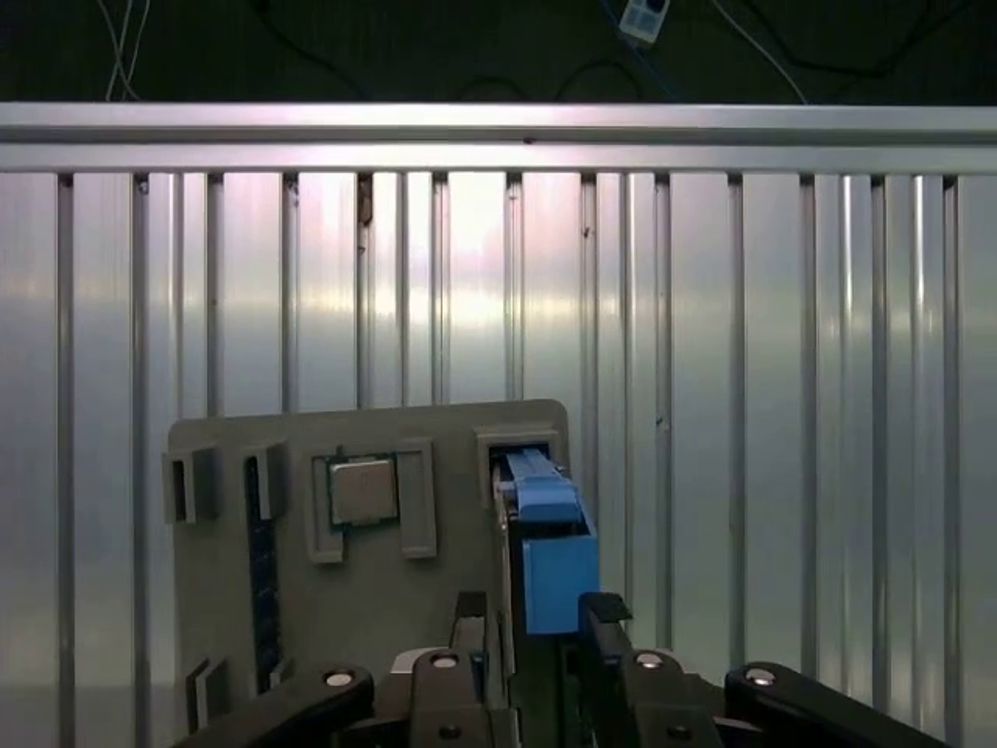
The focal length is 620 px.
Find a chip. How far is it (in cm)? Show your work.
Position in the image: (362, 491)
Endpoints: (329, 495), (396, 487)
Apparent size = √((396 − 329)² + (495 − 487)²) = 67 px
Actual size ≈ 3.3 cm
Depth = focal length × actual size ÷ apparent size = 620 × 3.3 ÷ 67 = 30.5 cm
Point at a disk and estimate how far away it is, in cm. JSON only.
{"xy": [546, 522], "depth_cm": 17.2}
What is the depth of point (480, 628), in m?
0.13
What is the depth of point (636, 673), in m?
0.11
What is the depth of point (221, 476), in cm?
31.6
